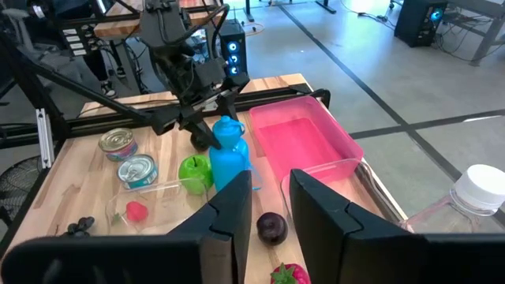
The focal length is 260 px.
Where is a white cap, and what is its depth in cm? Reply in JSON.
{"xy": [479, 186], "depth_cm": 19.3}
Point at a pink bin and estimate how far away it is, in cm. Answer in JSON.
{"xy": [304, 140], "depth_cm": 67.8}
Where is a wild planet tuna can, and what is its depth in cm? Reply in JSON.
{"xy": [118, 146], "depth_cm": 63.0}
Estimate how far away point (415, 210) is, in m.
1.472
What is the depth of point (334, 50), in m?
3.236
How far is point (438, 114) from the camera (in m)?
2.139
